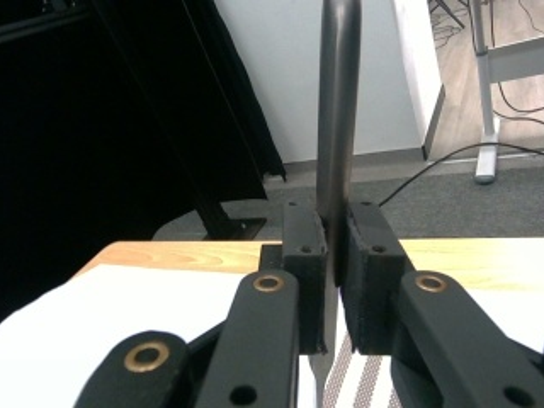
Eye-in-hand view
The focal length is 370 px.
From the viewpoint of this photo, point (315, 55) is 1.7 metres away.
From the lens, point (487, 303) is about 0.3 metres away.
Point (33, 332) is at a depth of 0.5 metres.
The scene depth at point (79, 362) is 0.4 metres.
In camera coordinates, point (155, 140) has a depth of 1.6 metres.
From the lens, point (209, 196) is about 1.7 metres away.
The real-world distance between point (33, 332) and point (315, 55) is approximately 1.5 metres.
